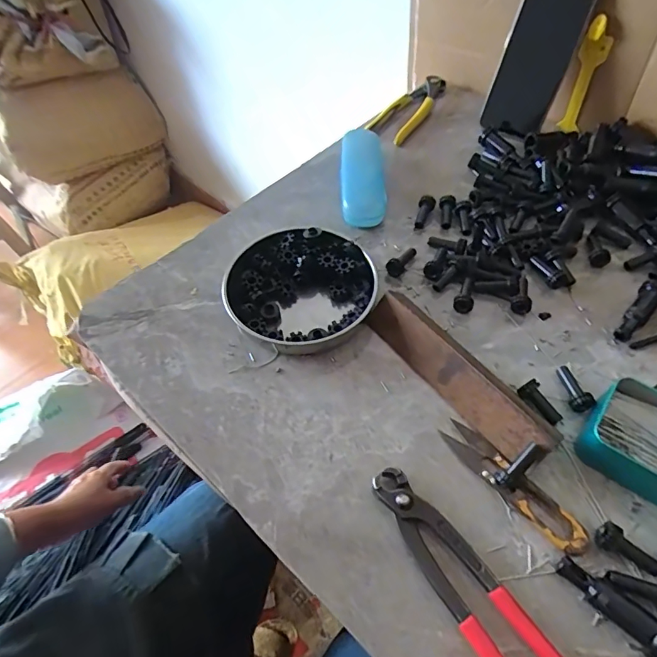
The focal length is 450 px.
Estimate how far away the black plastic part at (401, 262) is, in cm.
45.3
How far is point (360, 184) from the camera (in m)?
0.506
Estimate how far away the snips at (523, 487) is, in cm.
32.9
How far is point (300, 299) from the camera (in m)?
0.409
